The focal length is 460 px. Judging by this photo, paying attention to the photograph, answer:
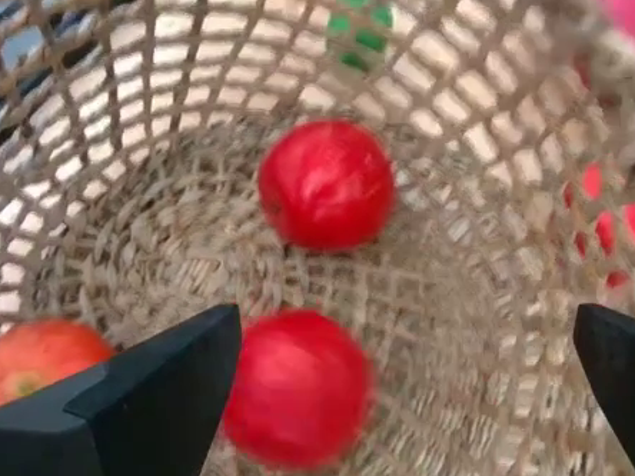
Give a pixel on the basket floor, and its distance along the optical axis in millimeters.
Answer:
(441, 256), 310 millimeters

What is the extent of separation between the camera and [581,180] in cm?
17.7

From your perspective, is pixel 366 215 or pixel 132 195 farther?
pixel 132 195

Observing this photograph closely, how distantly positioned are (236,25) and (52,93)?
0.105 m

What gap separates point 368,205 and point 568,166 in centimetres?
10.8

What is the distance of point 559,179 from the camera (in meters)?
0.196

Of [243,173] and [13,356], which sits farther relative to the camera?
[243,173]

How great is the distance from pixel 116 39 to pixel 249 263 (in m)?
0.146

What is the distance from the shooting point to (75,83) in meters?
0.265

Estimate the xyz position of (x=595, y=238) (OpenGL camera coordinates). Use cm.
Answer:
(11.3, 0.0, -17.6)

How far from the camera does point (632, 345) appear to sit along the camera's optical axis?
80 mm

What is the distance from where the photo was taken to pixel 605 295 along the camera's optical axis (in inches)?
6.77

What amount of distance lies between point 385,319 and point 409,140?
11.8 cm

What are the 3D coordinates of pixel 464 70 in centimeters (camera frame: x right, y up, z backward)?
(7.5, 8.5, -23.0)

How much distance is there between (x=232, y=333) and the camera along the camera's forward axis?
0.339 ft

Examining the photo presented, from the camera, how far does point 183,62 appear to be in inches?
11.46

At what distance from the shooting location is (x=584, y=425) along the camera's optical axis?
265mm

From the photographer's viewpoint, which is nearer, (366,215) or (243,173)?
(366,215)
